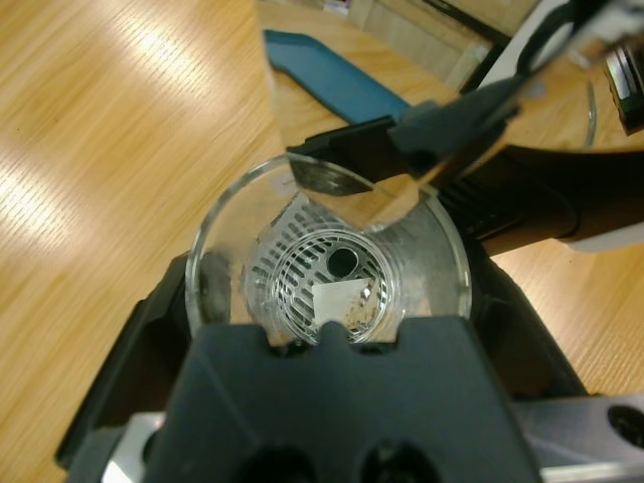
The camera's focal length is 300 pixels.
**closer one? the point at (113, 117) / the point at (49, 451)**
the point at (49, 451)

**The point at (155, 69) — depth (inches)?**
approx. 8.0 inches

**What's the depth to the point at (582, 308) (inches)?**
approx. 7.1 inches

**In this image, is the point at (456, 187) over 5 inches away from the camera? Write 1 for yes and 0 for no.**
0

